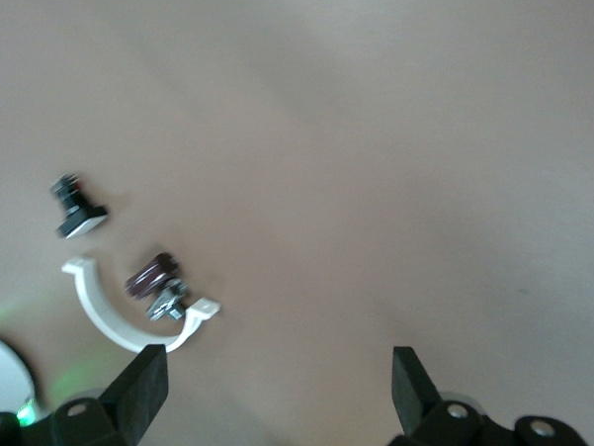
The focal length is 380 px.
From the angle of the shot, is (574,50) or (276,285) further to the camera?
(276,285)

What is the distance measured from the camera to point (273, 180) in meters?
0.37

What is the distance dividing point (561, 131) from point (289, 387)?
1.214 ft

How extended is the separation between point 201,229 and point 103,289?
0.591 ft

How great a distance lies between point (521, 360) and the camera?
13.71 inches

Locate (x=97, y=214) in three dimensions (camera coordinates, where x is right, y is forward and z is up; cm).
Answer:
(-22.4, 43.2, 1.0)

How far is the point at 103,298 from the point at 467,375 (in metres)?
0.43

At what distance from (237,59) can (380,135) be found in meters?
0.14

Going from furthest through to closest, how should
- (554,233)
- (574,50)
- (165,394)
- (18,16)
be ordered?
(18,16)
(554,233)
(574,50)
(165,394)

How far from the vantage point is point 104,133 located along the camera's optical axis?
0.41 meters

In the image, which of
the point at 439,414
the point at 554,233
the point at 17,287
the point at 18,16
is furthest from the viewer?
the point at 17,287

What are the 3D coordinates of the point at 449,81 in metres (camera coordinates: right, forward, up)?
(0.118, 0.294, 0.110)

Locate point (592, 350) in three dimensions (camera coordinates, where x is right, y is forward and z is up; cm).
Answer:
(25.7, 32.6, -11.1)

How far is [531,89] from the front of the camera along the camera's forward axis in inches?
10.96

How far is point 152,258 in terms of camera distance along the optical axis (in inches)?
17.52

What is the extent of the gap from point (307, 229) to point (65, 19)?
316 mm

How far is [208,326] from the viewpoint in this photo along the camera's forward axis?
45.2cm

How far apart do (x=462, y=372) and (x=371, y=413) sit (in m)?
0.11

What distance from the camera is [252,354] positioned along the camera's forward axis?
1.458 ft

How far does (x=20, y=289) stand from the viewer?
53.7 centimetres

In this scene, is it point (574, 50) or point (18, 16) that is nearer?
point (574, 50)

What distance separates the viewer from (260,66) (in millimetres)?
334
